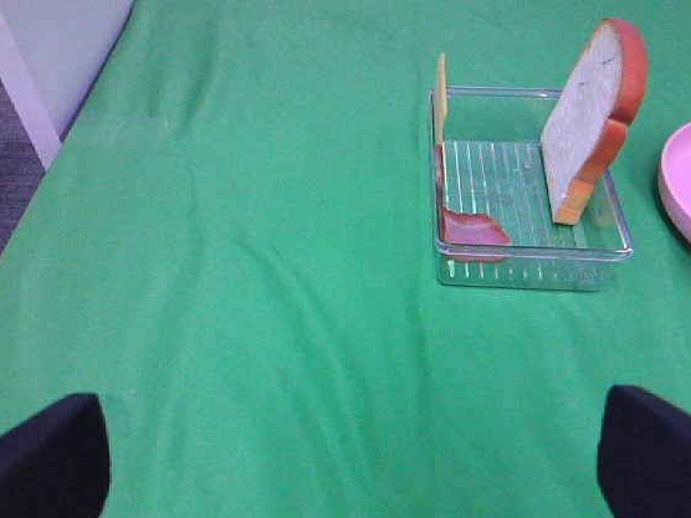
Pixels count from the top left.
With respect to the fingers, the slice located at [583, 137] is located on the right.
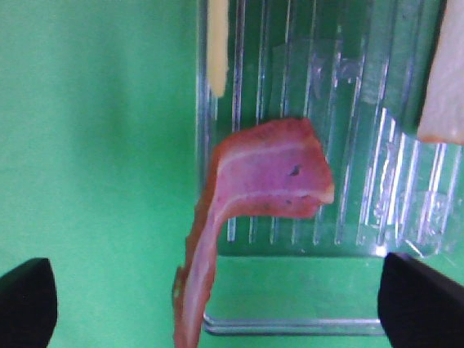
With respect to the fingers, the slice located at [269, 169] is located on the right.
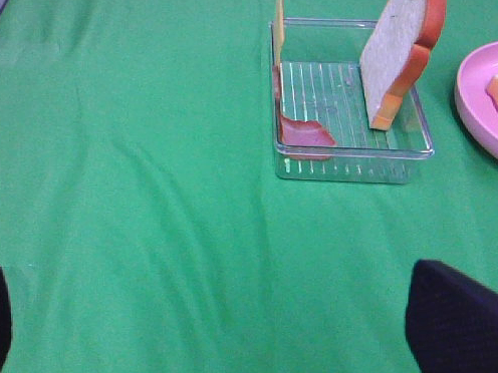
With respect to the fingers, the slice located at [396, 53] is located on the right.
